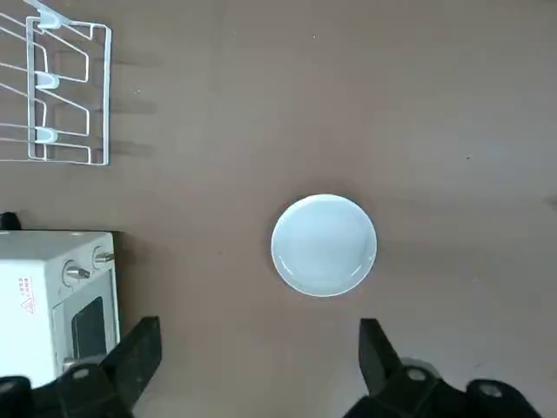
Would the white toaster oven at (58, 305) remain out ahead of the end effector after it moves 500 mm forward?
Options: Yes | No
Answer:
No
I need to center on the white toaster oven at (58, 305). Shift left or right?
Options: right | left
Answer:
left
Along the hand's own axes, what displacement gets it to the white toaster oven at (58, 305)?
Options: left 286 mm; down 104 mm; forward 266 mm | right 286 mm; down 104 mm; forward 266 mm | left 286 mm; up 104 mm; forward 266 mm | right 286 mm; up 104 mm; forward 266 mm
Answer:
left 286 mm; down 104 mm; forward 266 mm
